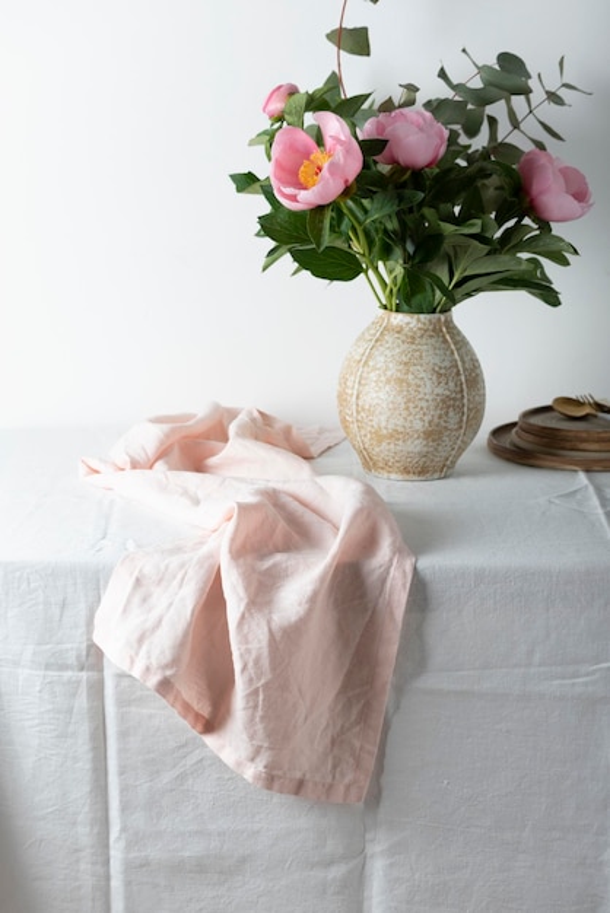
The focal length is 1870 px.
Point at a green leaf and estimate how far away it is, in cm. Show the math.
Location: (329, 263)
Edges: (291, 254), (361, 270)
Size in the image = sqrt((361 - 291)^2 + (270 - 254)^2) = 72 px
Physical size: about 9.2 cm
Distance from the camera = focal length * physical size / size in the image = 1870 * 9.2 / 72 = 238.9 cm
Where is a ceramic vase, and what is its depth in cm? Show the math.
Location: (410, 395)
Edges: (406, 479), (416, 314)
Size in the image = sqrt((416 - 406)^2 + (479 - 314)^2) = 165 px
Physical size: about 21.3 cm
Distance from the camera = focal length * physical size / size in the image = 1870 * 21.3 / 165 = 241.4 cm
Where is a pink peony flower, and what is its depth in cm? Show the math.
Location: (314, 164)
Edges: (278, 197), (349, 131)
Size in the image = sqrt((349 - 278)^2 + (197 - 131)^2) = 97 px
Physical size: about 11.6 cm
Distance from the camera = focal length * physical size / size in the image = 1870 * 11.6 / 97 = 223.6 cm
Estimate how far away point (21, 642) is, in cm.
220.5
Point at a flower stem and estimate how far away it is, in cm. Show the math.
Location: (367, 258)
Edges: (343, 201), (390, 309)
Size in the image = sqrt((390 - 343)^2 + (309 - 201)^2) = 118 px
Physical size: about 15.2 cm
Distance from the camera = focal length * physical size / size in the image = 1870 * 15.2 / 118 = 240.9 cm
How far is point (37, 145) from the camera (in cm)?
268.0
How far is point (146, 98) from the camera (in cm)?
266.2
